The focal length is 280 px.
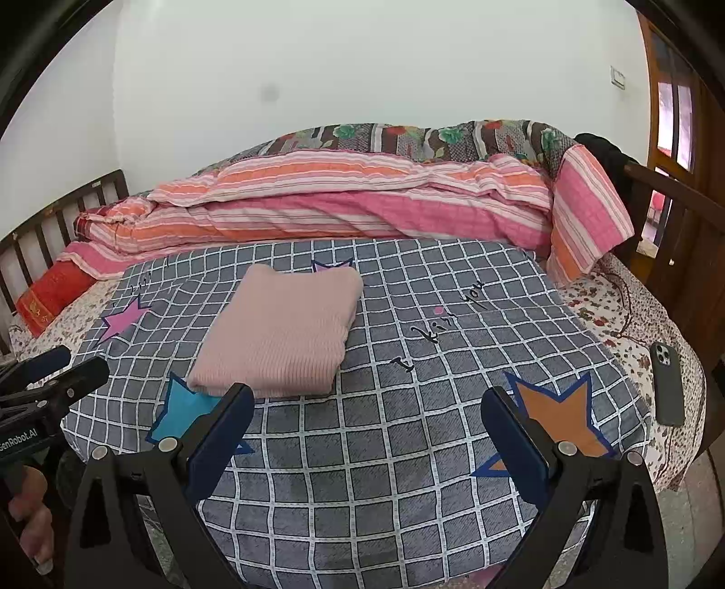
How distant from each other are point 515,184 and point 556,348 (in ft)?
1.265

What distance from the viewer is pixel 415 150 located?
0.629 m

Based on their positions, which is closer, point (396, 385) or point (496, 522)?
point (496, 522)

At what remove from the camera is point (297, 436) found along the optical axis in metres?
0.260

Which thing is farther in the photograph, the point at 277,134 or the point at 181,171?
the point at 181,171

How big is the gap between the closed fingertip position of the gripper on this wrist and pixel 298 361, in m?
0.161

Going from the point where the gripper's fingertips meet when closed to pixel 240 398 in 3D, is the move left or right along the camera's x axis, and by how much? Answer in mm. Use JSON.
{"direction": "left", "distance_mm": 50}

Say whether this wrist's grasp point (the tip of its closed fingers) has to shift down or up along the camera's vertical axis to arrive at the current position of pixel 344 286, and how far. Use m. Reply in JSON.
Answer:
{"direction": "up", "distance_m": 0.068}

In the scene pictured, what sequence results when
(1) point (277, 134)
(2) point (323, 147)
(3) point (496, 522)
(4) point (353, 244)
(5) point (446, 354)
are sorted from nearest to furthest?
1. (3) point (496, 522)
2. (5) point (446, 354)
3. (4) point (353, 244)
4. (2) point (323, 147)
5. (1) point (277, 134)

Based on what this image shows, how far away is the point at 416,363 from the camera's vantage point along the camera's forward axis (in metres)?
0.325

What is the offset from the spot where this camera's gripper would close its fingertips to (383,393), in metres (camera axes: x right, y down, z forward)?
(0.015, 0.056, 0.162)

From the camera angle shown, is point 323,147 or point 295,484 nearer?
point 295,484

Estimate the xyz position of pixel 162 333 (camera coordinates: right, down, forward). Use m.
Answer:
(-0.355, 0.043, 0.387)

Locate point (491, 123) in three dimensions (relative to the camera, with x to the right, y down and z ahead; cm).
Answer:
(31.1, -46.8, 54.3)

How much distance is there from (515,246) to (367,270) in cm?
32.4

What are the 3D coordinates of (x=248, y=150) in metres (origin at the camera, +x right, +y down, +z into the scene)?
(-0.347, -0.459, 0.663)

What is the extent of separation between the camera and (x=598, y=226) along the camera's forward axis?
371mm

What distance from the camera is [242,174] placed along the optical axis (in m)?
0.585

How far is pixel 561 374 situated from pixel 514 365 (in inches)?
2.61

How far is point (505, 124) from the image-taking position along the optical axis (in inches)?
20.26

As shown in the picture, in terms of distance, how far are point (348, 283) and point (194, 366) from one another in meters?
0.239

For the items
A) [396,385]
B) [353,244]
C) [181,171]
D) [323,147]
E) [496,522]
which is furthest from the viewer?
[181,171]

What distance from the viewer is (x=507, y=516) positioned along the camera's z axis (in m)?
0.195

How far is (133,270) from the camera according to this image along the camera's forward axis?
21.45 inches

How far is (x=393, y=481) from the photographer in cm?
22.9

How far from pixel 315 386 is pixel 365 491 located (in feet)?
0.380

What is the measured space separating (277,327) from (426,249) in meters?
0.338
